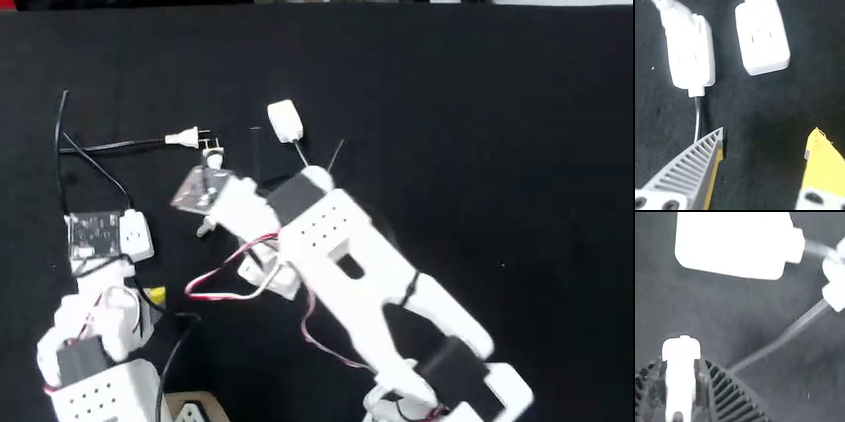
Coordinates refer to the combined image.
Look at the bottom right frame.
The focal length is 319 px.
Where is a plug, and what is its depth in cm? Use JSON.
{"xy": [681, 381], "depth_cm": 11.9}
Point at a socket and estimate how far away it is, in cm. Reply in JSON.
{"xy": [731, 235], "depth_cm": 15.5}
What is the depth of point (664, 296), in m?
0.18
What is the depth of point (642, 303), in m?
0.18
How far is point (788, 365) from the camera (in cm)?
20.1
